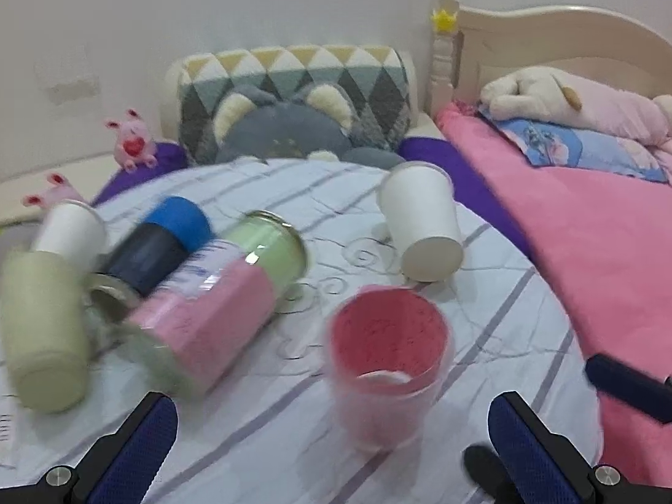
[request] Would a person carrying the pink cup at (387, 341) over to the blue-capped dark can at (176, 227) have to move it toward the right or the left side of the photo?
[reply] left
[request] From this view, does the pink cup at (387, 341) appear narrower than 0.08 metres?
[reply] Yes
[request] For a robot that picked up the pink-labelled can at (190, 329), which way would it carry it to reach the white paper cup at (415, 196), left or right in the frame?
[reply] right
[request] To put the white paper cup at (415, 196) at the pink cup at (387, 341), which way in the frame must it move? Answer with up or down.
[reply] down
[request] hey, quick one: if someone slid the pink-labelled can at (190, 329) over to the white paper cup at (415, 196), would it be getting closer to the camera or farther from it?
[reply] farther
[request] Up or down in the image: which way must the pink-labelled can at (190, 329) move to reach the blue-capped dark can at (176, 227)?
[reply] up
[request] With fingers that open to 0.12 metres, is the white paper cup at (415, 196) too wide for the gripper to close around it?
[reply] No
